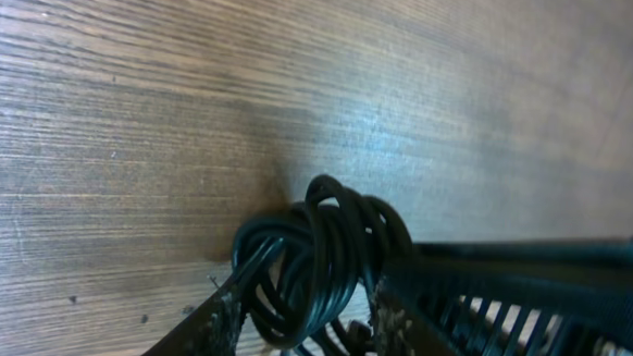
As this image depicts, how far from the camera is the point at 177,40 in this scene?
0.462ft

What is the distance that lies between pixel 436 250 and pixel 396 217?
19 mm

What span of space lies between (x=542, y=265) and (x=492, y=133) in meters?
0.178

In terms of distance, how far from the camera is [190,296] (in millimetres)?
173

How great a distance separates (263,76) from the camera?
0.162 m

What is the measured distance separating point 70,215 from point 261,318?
88 millimetres

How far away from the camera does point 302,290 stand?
146mm

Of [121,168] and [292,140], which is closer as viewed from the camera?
[121,168]

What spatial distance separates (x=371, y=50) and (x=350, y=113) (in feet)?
0.114

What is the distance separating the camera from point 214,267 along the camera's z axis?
17.5cm

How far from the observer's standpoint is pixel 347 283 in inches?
5.20

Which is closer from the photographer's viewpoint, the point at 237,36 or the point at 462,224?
the point at 237,36

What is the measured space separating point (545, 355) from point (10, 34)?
191mm

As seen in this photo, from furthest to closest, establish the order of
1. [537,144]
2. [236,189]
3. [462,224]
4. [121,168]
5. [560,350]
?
[537,144]
[462,224]
[236,189]
[121,168]
[560,350]

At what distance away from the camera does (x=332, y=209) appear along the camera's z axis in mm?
144

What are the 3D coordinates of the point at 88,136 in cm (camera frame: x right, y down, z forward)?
(-8.8, -1.6, 13.4)

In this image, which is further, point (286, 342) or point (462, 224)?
point (462, 224)

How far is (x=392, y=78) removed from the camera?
0.199 meters

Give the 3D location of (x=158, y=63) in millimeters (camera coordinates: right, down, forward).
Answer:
(-63, -46, 140)

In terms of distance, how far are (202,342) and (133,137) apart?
10.5cm

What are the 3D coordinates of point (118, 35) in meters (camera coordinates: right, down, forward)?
(-0.074, -0.053, 0.130)

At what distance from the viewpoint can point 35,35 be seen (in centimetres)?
11.9

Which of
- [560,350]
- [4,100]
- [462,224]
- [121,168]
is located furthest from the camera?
[462,224]
